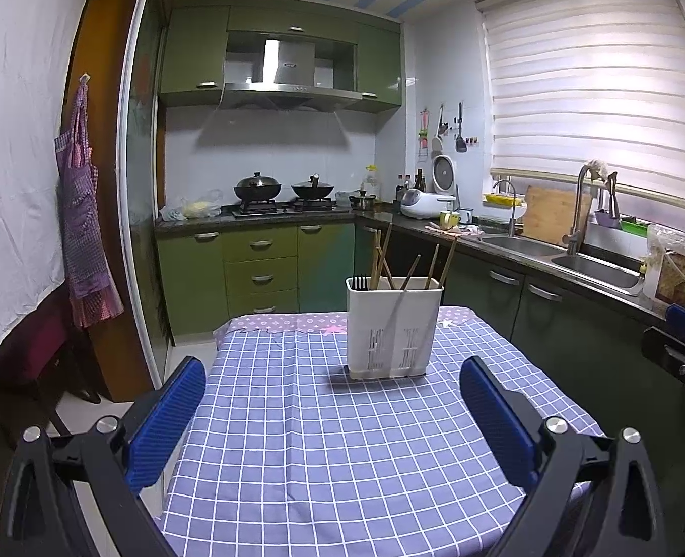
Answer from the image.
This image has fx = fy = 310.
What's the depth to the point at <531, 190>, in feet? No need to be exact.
5ft
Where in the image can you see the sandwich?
Not found
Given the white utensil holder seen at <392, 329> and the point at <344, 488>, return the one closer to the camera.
The point at <344, 488>
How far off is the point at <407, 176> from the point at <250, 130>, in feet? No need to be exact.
4ft
